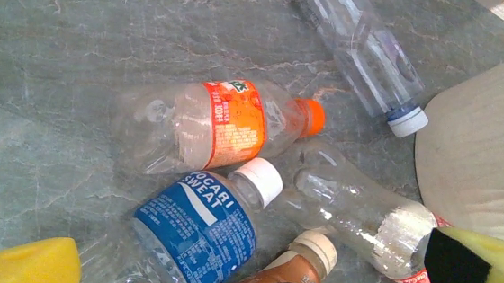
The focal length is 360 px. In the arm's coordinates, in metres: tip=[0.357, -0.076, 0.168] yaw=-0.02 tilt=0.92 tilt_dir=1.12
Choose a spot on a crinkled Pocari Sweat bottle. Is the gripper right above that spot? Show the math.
Crinkled Pocari Sweat bottle: at (199, 232)
Going straight down, the gripper lands at: (160, 246)
Gap right in the picture ≈ 0.018 m
Gap up in the picture ≈ 0.007 m
Picture right, in the arm's axes = (cos(yaw), sin(yaw)) = (cos(-0.02), sin(-0.02)) = (1.000, -0.020)
Picture up, in the arm's axes = (-sin(yaw), cos(yaw)) = (0.020, 1.000)
Move = gap right · picture right + gap up · picture up = 0.018 · (1.000, -0.020) + 0.007 · (0.020, 1.000) = (0.018, 0.007) m
New position = tip + move = (0.357, -0.076) + (0.018, 0.007) = (0.375, -0.069) m
Distance to move = √(0.018² + 0.007²) = 0.019 m
Lined up (within 0.02 m)? 0.019 < 0.02, so yes
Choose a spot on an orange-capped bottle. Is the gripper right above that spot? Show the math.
Orange-capped bottle: at (224, 124)
Going straight down, the gripper lands at: (160, 246)
Gap right in the picture ≈ 0.035 m
Gap up in the picture ≈ 0.071 m
Picture right, in the arm's axes = (cos(yaw), sin(yaw)) = (cos(-0.02), sin(-0.02)) = (1.000, -0.020)
Picture up, in the arm's axes = (-sin(yaw), cos(yaw)) = (0.020, 1.000)
Move = gap right · picture right + gap up · picture up = 0.035 · (1.000, -0.020) + 0.071 · (0.020, 1.000) = (0.036, 0.070) m
New position = tip + move = (0.357, -0.076) + (0.036, 0.070) = (0.393, -0.006) m
Distance to move = √(0.036² + 0.070²) = 0.079 m
Lined up (within 0.02 m)? 0.079 ≥ 0.02, so no
